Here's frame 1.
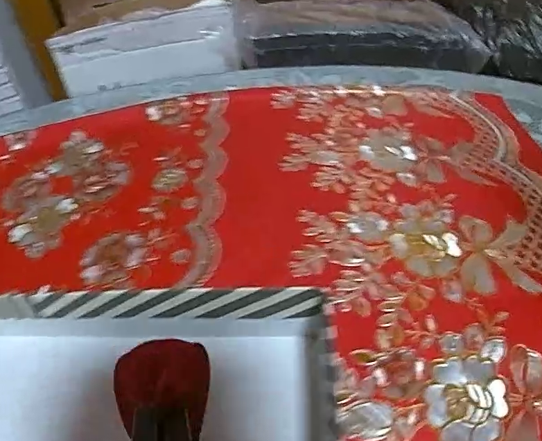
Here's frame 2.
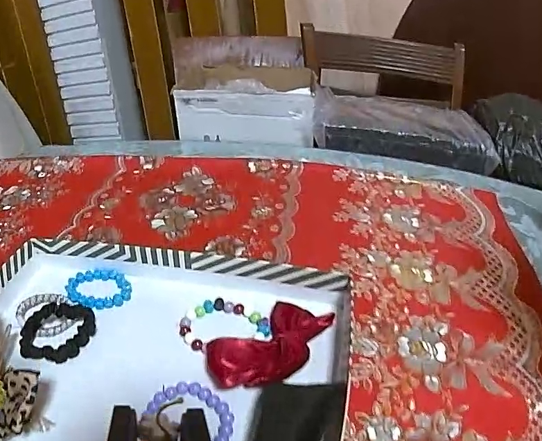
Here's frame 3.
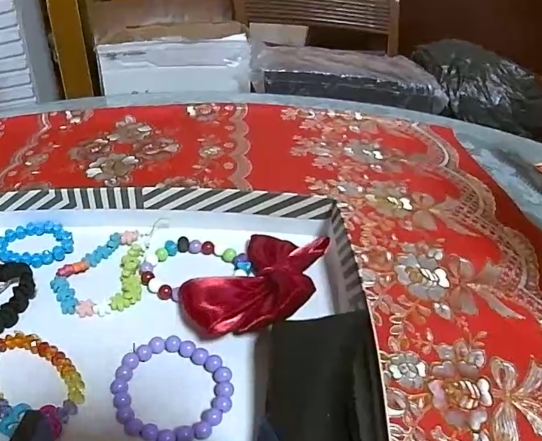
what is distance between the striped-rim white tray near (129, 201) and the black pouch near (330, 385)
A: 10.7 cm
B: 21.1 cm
B
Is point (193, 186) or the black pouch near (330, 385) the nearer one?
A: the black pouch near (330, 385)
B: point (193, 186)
A
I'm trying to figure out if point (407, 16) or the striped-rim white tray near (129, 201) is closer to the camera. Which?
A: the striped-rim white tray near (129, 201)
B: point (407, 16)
A
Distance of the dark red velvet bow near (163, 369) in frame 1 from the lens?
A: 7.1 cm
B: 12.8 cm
B
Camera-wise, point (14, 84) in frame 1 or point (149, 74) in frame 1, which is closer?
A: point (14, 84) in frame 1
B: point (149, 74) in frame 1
B
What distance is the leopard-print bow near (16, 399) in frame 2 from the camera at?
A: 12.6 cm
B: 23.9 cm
B
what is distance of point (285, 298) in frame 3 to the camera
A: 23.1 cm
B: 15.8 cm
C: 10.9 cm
A
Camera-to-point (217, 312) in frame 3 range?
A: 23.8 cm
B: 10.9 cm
A
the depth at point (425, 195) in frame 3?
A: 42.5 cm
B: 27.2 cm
A
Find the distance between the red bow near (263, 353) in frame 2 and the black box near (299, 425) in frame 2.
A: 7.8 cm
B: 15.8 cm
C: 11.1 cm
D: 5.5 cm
A
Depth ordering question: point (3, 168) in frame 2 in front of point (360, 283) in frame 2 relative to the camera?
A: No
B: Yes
A
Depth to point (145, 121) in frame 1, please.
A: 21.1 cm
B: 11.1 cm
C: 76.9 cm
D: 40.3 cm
D
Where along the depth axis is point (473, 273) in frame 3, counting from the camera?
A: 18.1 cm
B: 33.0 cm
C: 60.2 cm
B
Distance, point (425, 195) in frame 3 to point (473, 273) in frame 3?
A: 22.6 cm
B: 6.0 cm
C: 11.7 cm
C
